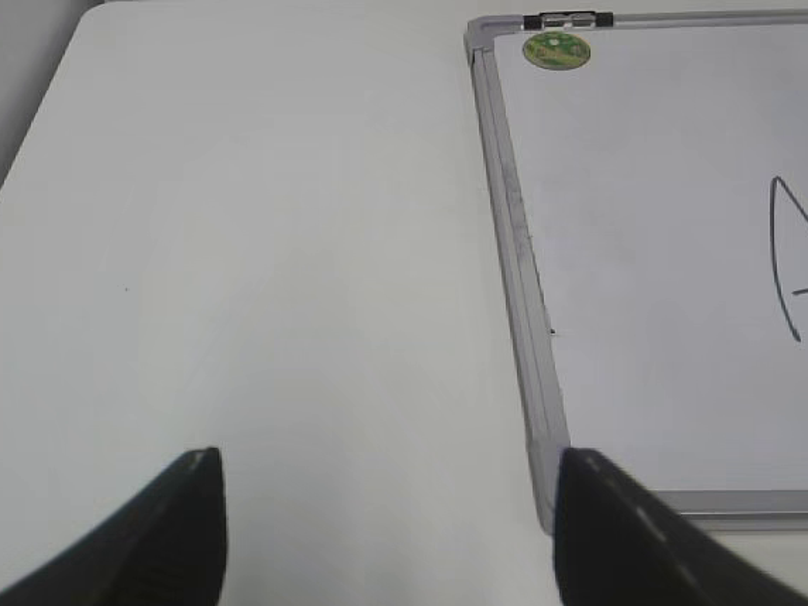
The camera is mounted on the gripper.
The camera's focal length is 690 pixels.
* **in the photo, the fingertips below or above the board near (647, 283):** Below
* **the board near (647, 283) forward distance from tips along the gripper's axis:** 31.8 centimetres
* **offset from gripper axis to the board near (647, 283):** Right by 17.3 centimetres, then down by 6.2 centimetres
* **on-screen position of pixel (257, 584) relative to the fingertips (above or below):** Below
